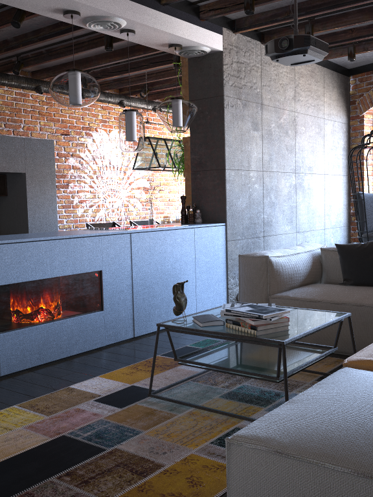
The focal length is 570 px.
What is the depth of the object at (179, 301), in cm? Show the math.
Edges: (184, 281), (184, 323)
Physical size ≈ 22.4 cm
Size in pixels = 323 − 281 = 42 px
Distance = focal length × physical size ÷ size in pixels = 570 × 22.4 ÷ 42 = 304.0 cm
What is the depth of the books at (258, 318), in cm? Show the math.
Edges: (220, 313), (287, 313)
Physical size ≈ 33.1 cm
Size in pixels = 287 − 220 = 67 px
Distance = focal length × physical size ÷ size in pixels = 570 × 33.1 ÷ 67 = 281.6 cm
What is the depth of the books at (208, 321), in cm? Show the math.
Edges: (193, 321), (221, 319)
Physical size ≈ 14.9 cm
Size in pixels = √((221 − 193)² + (321 − 319)²) = 28 px
Distance = focal length × physical size ÷ size in pixels = 570 × 14.9 ÷ 28 = 303.3 cm
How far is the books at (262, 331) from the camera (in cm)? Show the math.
Edges: (226, 326), (288, 329)
Physical size ≈ 31.0 cm
Size in pixels = √((288 − 226)² + (329 − 326)²) = 62 px
Distance = focal length × physical size ÷ size in pixels = 570 × 31.0 ÷ 62 = 285.0 cm
